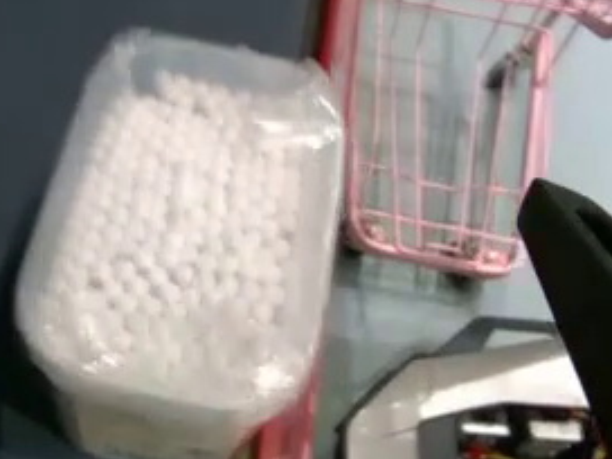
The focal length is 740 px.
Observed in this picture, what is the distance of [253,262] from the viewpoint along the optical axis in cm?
15.7

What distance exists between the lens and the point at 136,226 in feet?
0.51

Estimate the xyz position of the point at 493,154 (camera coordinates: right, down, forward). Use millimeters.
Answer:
(321, -131, 1373)

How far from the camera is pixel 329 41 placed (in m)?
0.30

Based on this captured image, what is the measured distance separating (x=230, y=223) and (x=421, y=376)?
91.8cm

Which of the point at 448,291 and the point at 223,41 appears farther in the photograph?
the point at 448,291

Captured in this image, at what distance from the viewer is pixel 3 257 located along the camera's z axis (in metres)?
0.23

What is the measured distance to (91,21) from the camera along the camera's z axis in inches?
11.00

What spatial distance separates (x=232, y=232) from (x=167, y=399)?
0.123 ft

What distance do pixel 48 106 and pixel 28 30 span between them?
0.128 feet

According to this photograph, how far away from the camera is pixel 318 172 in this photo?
0.549 ft

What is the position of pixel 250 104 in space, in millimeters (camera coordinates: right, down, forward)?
(-13, -29, 172)

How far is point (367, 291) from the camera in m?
1.25

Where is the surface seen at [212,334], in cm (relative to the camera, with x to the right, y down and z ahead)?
(-1.9, 2.2, 15.2)

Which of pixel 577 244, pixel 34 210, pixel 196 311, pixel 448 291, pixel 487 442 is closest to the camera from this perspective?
pixel 577 244

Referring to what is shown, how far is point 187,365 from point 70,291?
0.094 ft

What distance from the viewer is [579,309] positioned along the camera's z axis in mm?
121

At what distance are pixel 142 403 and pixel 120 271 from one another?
1.09 inches

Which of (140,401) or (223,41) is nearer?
(140,401)

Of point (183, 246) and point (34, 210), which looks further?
point (34, 210)

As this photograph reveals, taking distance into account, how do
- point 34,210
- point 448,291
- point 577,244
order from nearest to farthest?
1. point 577,244
2. point 34,210
3. point 448,291

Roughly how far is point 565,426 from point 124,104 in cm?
86.8

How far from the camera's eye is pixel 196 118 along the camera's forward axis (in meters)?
0.17
